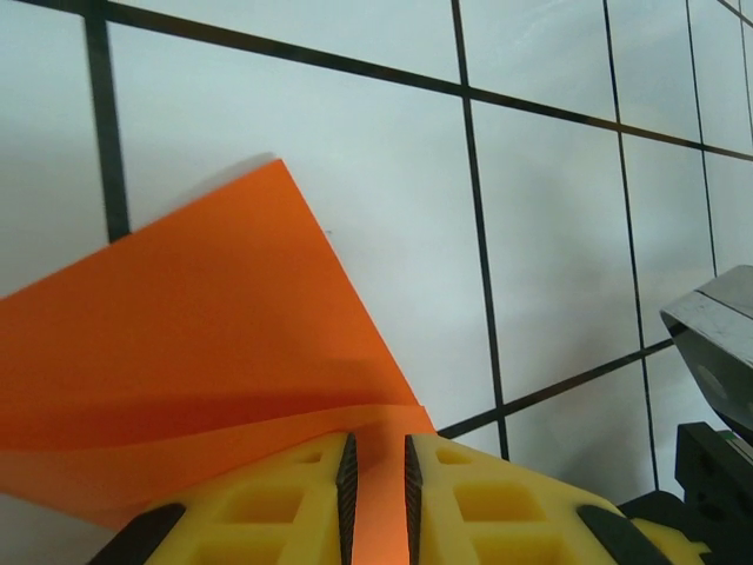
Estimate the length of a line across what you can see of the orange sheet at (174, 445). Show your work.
Actual size ≈ 7.2 cm
Opposite edges: (55, 507), (381, 340)
Size in the image = √((381 - 55)² + (507 - 340)²) = 366 px
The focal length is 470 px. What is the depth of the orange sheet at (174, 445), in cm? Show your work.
Distance = focal length · actual size / size in the image = 470 · 7.2 / 366 = 9.2 cm
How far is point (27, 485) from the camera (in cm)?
7.4
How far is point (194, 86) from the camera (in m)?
0.094
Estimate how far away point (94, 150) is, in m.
0.083
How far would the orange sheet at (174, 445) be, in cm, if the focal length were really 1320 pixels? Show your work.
Distance = focal length · actual size / size in the image = 1320 · 7.2 / 366 = 26.0 cm
